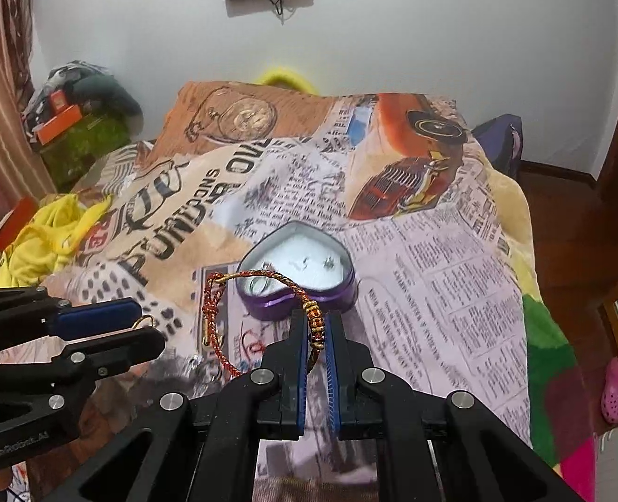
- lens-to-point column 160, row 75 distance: 123 centimetres
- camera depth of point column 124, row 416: 15 centimetres
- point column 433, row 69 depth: 109 centimetres
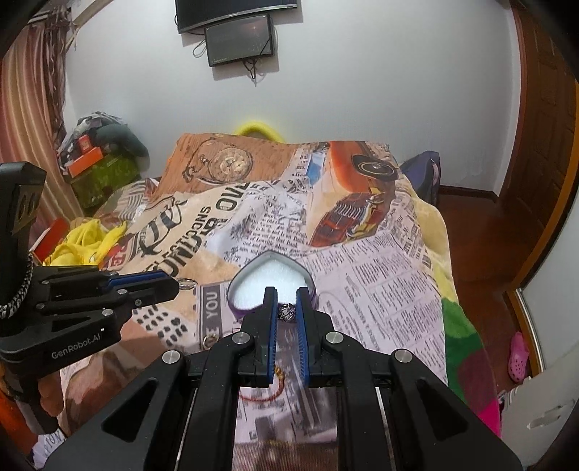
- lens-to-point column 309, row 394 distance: 17 centimetres
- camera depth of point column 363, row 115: 117 centimetres
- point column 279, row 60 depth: 100 centimetres
